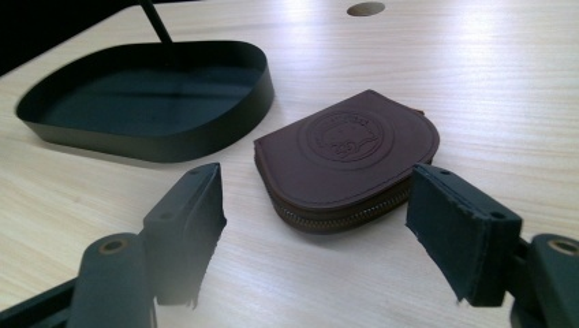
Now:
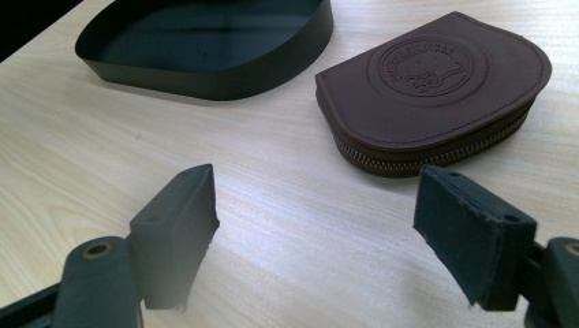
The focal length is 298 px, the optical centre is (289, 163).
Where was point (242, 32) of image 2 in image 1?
[190, 98]
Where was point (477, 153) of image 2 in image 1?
[393, 209]
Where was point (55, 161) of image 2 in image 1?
out of view
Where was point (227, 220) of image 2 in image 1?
hidden
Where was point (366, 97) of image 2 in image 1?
[296, 162]
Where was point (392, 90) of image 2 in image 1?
[318, 156]
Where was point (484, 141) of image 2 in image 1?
[395, 199]
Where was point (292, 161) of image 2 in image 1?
[232, 222]
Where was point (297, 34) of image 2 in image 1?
[238, 104]
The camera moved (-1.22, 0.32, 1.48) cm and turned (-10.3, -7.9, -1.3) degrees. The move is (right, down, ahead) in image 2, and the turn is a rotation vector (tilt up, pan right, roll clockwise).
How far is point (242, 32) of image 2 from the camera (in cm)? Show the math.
Match in image 1: (190, 98)
Lens distortion: small
Without the rotation = (190, 98) rotated by (10.3, 7.9, 1.3) degrees = (232, 41)
Shift in x = 232 − 242 = -10 px
Pixels from centre = 232 − 289 = -57 px
Depth = (focal length × move right − pixels from centre × move ahead) / shift = (298 × (-1.22) − (-57) × 1.48) / (-10) = (-363.56 − (-84.36)) / (-10) = -279.2 / (-10) = 27.9 cm
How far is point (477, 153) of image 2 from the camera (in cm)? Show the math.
Match in image 1: (393, 209)
Lens distortion: small
Without the rotation = (393, 209) rotated by (10.3, 7.9, 1.3) degrees = (440, 159)
Shift in x = 440 − 477 = -37 px
Pixels from centre = 440 − 289 = 151 px
Depth = (focal length × move right − pixels from centre × move ahead) / shift = (298 × (-1.22) − 151 × 1.48) / (-37) = (-363.56 − 223.48) / (-37) = -587.04 / (-37) = 15.9 cm
